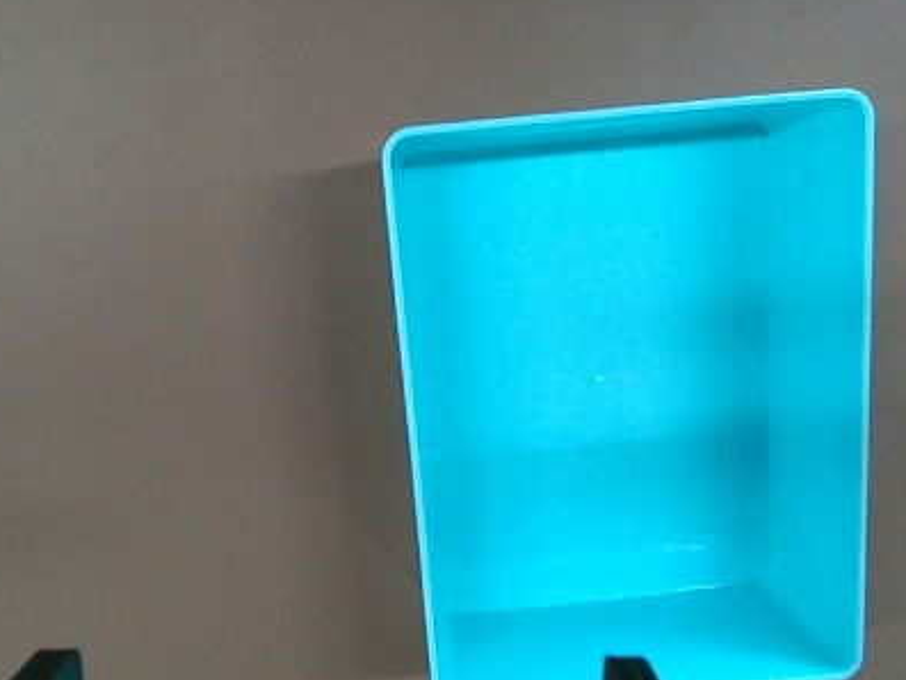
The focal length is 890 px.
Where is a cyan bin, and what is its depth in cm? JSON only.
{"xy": [411, 398], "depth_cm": 47.0}
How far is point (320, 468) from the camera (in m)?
0.557
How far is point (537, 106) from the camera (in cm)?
52.0
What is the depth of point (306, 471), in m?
0.557
